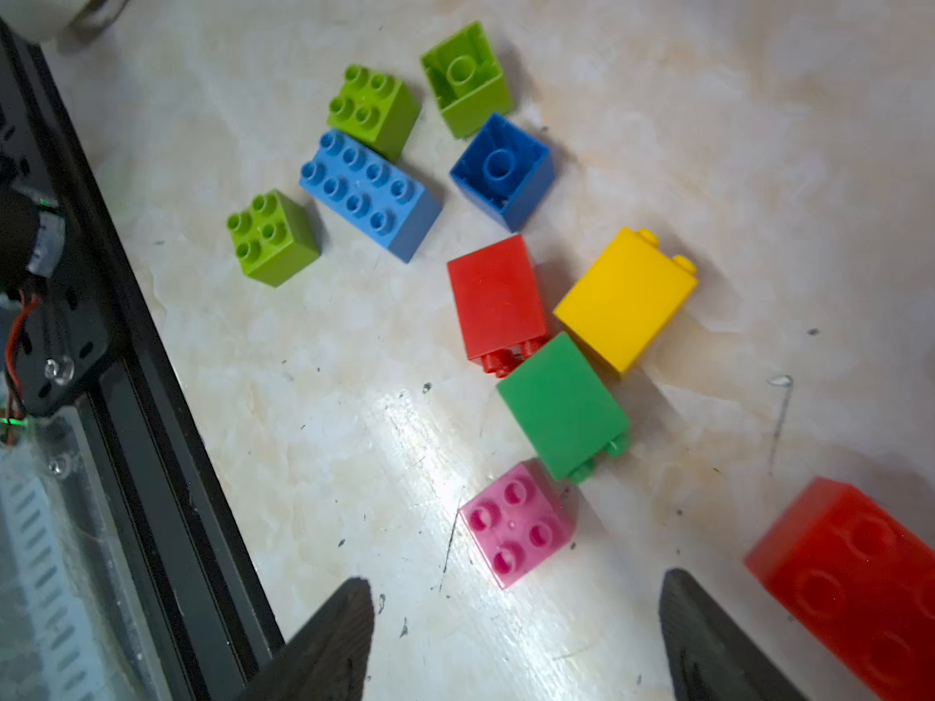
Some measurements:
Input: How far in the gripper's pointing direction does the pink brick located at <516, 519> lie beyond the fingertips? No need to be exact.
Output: about 0.05 meters
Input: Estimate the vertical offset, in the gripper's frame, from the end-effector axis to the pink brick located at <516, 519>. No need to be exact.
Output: down: 0.03 meters
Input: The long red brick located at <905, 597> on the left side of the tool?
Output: nope
